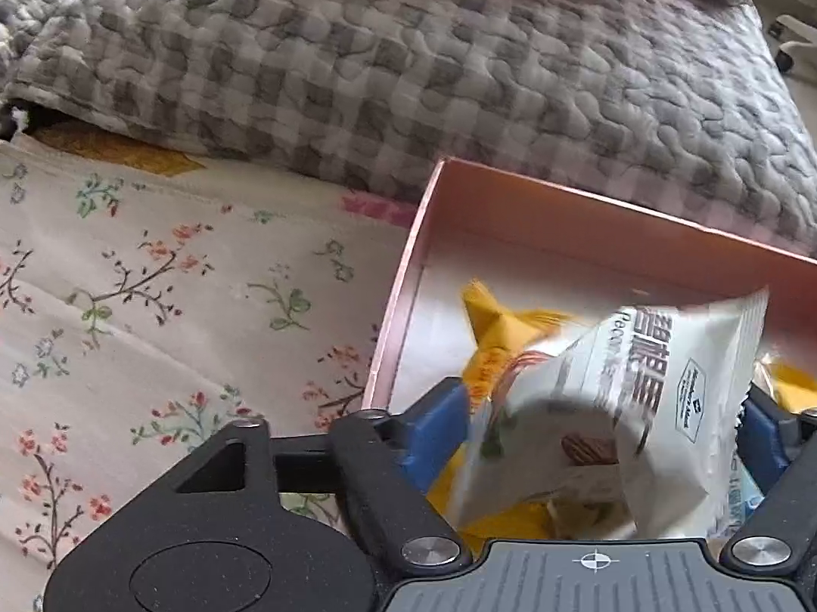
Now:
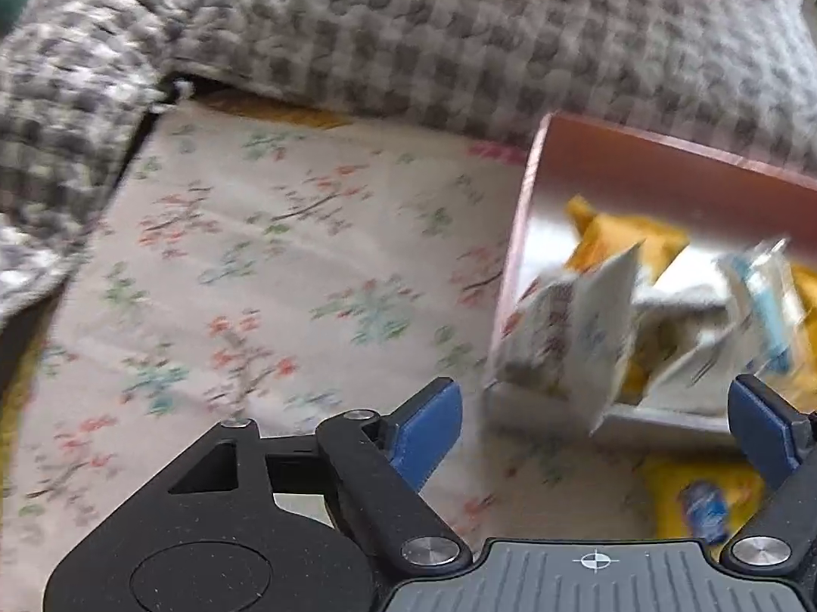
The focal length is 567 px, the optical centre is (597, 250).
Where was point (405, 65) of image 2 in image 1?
[268, 92]
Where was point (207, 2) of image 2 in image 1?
[59, 11]
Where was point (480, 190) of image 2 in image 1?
[352, 262]
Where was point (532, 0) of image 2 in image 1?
[433, 8]
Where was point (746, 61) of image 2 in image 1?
[706, 93]
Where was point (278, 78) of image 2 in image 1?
[122, 108]
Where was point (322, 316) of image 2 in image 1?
[143, 441]
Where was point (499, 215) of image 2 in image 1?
[373, 299]
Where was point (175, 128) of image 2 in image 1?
[6, 169]
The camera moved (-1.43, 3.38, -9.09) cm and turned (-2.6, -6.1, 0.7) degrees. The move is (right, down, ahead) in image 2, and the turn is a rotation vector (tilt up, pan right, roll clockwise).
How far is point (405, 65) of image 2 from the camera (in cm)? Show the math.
In image 1: (268, 92)
Lens distortion: too large to triangulate
Estimated depth ≈ 35.0 cm
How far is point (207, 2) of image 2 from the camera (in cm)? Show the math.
In image 1: (59, 11)
Lens distortion: too large to triangulate
Estimated depth ≈ 30.8 cm
